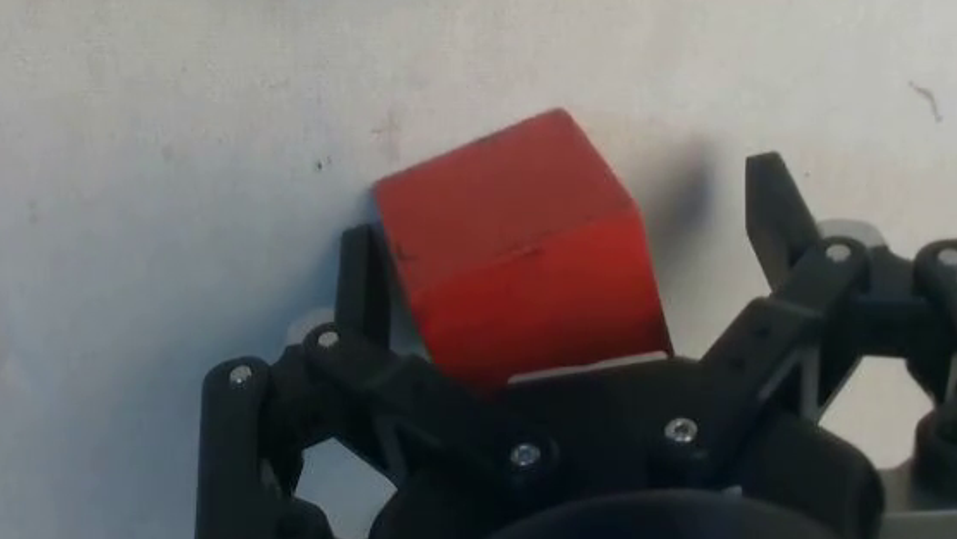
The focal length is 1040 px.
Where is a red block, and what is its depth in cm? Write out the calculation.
Pixel: (524, 247)
Edge pixels: (399, 282), (643, 222)
Size in pixels = √((643 − 399)² + (282 − 222)²) = 251 px
Real size ≈ 4.8 cm
Distance = focal length × real size / size in pixels = 1040 × 4.8 / 251 = 19.9 cm
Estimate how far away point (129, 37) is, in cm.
21.3
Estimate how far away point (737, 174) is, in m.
0.256
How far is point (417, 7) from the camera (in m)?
0.219
